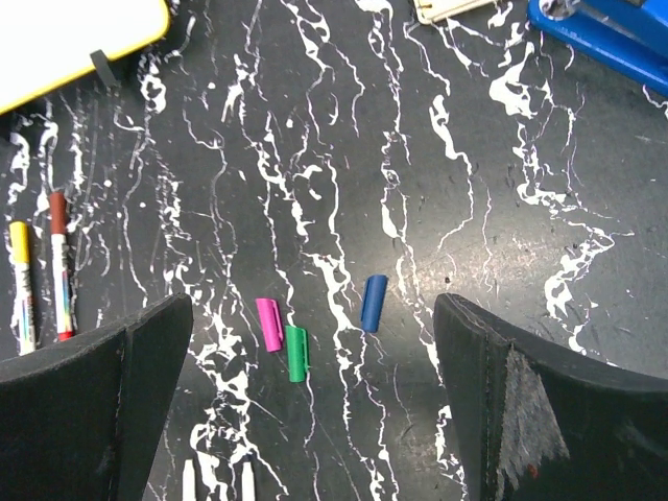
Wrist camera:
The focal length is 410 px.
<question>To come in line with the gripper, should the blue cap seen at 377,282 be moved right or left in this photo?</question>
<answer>left</answer>
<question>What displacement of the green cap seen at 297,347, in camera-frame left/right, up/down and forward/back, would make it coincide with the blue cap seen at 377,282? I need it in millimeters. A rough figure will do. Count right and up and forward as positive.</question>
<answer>(58, 49, -9)</answer>
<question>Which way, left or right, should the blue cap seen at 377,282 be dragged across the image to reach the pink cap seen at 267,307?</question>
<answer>left</answer>
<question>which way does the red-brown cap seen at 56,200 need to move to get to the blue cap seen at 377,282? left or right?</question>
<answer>right</answer>
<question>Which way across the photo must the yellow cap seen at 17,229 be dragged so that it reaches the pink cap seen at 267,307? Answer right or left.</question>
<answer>right</answer>
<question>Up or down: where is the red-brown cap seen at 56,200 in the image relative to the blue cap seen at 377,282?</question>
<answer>up</answer>
